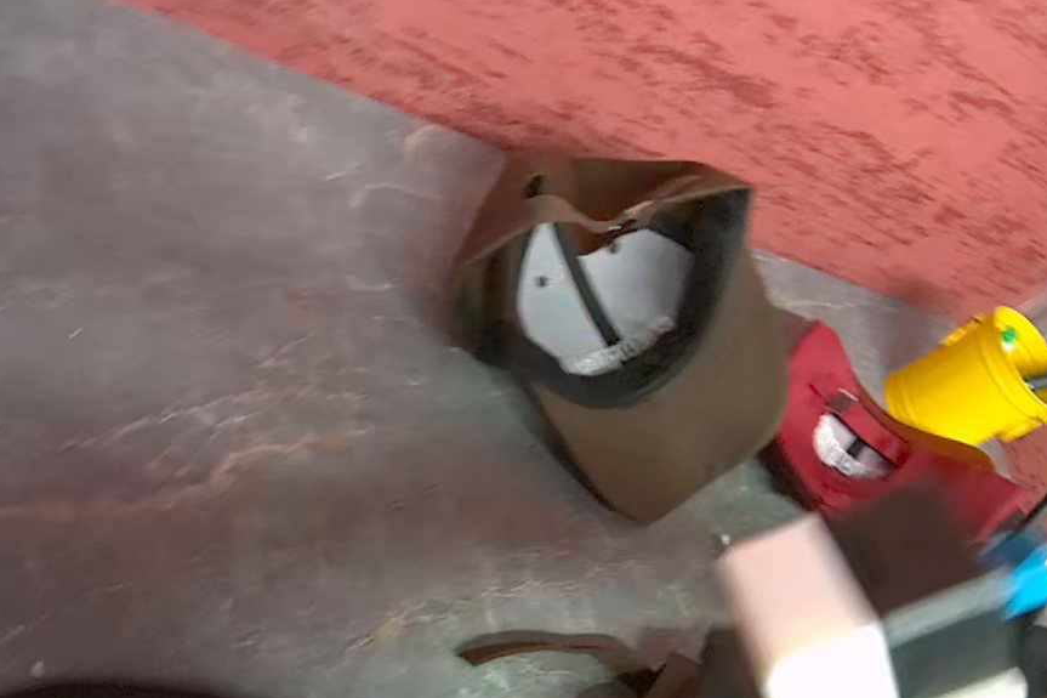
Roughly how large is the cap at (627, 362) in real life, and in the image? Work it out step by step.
Real size ~ 22.2 cm
Endpoints: (585, 159), (660, 516)
Apparent size = sqrt((660 - 585)**2 + (516 - 159)**2) = 365 px
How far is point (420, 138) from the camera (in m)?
0.578
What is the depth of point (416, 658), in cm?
42.7
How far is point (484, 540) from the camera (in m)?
0.478
